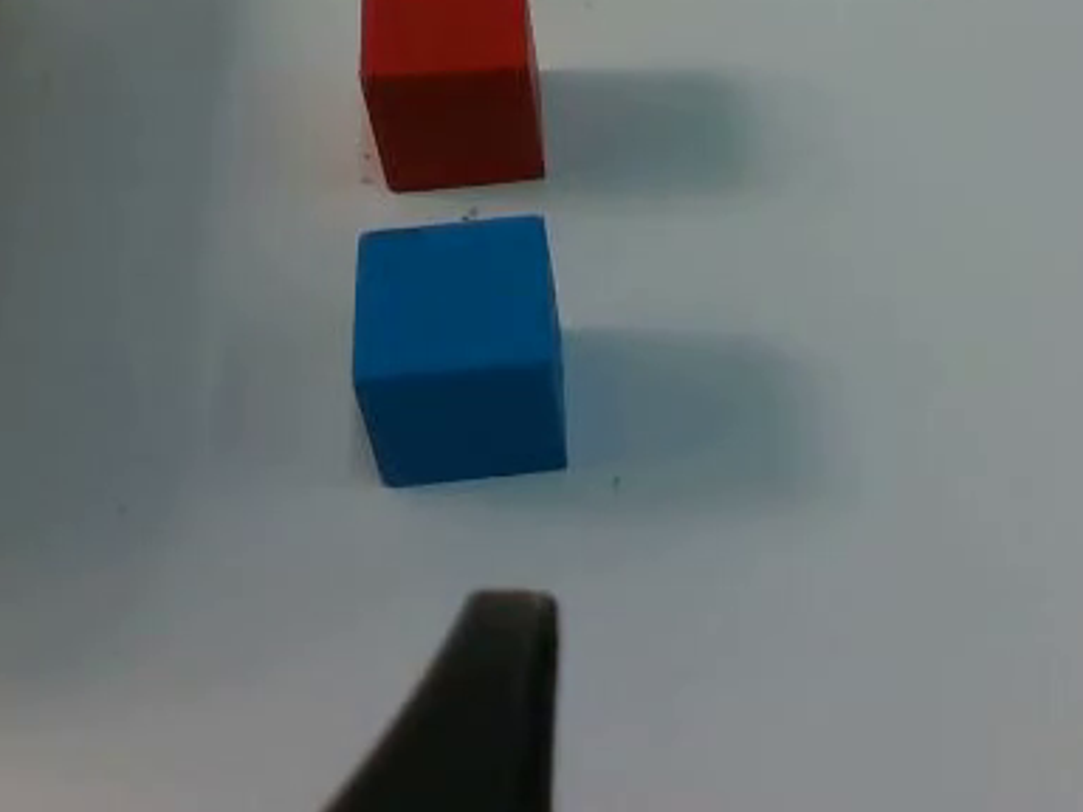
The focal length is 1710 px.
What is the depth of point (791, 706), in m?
0.407
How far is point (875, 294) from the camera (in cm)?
48.1
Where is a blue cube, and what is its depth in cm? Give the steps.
Pixel: (458, 351)
Endpoints: (443, 226), (469, 478)
Size in pixels = sqrt((469 - 443)^2 + (478 - 226)^2) = 253 px
Actual size ≈ 6.6 cm
Depth = focal length * actual size / size in pixels = 1710 * 6.6 / 253 = 44.6 cm
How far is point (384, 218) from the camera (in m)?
0.510
